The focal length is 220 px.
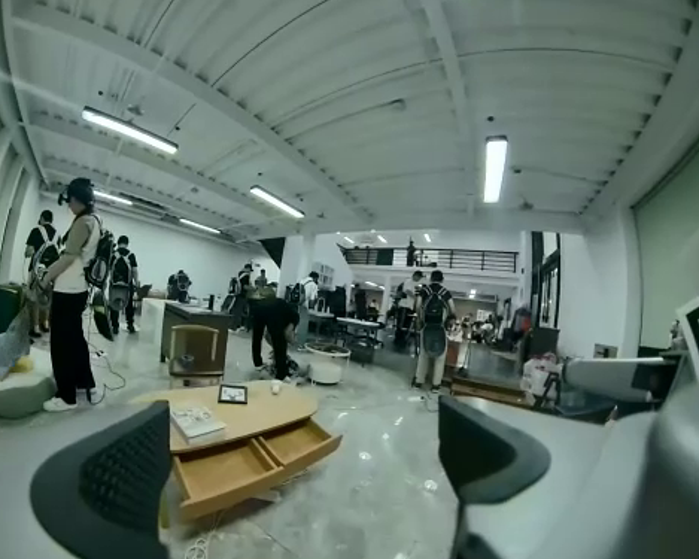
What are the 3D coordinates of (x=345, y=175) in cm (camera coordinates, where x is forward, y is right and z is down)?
(313.2, -3.6, -150.7)

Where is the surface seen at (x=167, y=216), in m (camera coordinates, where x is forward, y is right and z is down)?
(4.260, -4.263, -1.586)

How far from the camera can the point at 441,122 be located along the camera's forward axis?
6.420 ft

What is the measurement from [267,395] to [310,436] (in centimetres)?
34.4

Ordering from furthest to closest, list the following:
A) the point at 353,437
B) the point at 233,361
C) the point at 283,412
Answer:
the point at 233,361
the point at 353,437
the point at 283,412

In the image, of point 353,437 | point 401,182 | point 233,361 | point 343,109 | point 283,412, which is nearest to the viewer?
point 283,412

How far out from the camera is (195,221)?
4.529 meters

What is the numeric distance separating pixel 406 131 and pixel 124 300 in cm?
444.3

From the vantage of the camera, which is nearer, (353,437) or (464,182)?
(353,437)

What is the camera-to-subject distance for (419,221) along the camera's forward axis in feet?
13.626

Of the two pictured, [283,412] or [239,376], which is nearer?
[283,412]

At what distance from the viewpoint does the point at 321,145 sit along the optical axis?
2505 millimetres

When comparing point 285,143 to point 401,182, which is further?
point 401,182

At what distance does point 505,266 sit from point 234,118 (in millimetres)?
6972

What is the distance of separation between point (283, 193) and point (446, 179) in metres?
2.661

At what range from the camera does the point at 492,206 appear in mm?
3369

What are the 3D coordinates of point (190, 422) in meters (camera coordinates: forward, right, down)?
(0.646, -0.607, 0.564)

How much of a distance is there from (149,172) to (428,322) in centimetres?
524.2

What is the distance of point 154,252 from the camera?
4066 millimetres

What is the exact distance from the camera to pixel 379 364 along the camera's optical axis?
4131mm

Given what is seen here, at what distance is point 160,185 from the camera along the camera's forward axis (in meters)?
3.435

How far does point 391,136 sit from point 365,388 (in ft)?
9.974

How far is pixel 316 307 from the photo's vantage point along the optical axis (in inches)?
192.93
